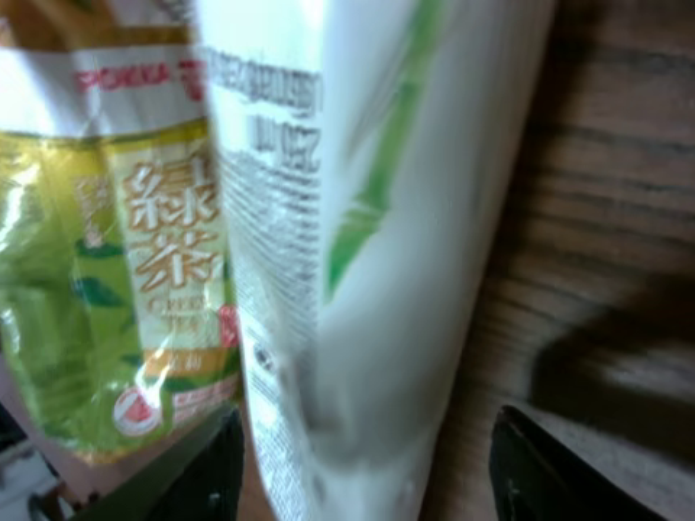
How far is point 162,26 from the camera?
0.336ft

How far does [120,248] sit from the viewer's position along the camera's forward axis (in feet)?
0.405

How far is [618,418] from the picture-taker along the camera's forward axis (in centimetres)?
8.9

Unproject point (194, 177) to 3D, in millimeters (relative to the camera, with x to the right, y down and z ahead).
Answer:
(-38, -21, 119)

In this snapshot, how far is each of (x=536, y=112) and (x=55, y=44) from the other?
91mm

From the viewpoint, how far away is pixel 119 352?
143mm

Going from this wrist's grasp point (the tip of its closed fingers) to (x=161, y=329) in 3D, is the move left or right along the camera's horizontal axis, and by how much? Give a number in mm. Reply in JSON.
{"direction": "left", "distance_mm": 59}

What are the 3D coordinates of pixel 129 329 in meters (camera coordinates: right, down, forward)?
(-0.064, 0.020, 0.140)

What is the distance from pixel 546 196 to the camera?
8.4cm

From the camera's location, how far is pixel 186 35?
105 mm

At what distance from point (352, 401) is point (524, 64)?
55mm

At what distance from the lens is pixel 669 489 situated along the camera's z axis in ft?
0.285

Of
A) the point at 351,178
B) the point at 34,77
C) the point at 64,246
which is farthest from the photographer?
the point at 64,246

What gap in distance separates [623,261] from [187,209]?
0.329 feet

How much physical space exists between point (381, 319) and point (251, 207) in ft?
0.080

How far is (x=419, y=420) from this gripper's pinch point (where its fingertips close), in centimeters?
1.6

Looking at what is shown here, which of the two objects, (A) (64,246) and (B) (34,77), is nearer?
(B) (34,77)

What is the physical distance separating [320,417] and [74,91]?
80mm

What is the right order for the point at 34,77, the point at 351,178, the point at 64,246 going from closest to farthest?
the point at 351,178
the point at 34,77
the point at 64,246

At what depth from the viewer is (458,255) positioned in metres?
0.065

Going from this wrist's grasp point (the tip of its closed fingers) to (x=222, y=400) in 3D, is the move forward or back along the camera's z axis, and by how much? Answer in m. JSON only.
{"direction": "forward", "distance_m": 0.067}

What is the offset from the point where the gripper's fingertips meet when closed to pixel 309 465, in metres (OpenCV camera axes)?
(-0.011, 0.007, 0.000)

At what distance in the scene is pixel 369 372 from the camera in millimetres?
72

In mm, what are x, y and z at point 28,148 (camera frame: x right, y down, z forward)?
(-66, -23, 99)

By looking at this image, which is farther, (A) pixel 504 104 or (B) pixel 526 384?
(B) pixel 526 384

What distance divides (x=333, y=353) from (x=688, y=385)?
62 mm

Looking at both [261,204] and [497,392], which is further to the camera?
[497,392]
